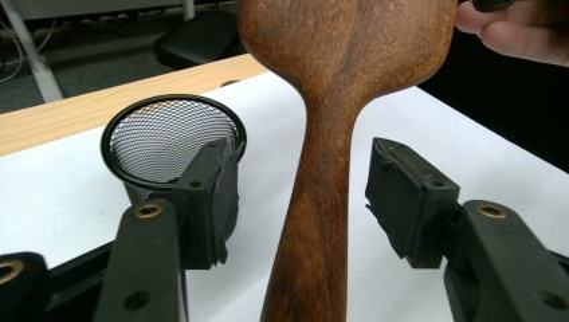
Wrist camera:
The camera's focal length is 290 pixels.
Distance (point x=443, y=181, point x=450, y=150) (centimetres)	35
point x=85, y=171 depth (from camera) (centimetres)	28
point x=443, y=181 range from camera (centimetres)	8
